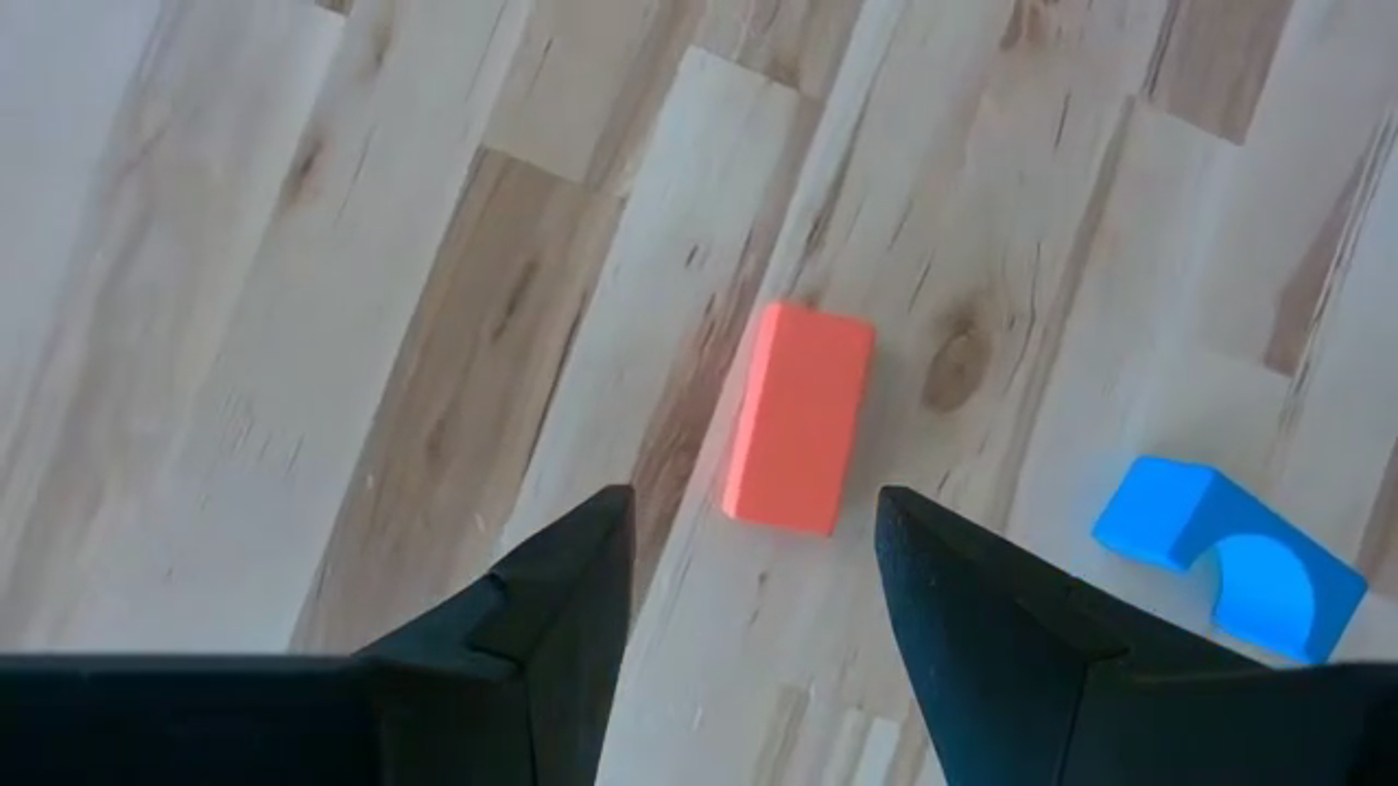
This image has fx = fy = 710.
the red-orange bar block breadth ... 1.3 inches
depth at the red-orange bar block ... 7.5 inches
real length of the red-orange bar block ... 2.3 inches
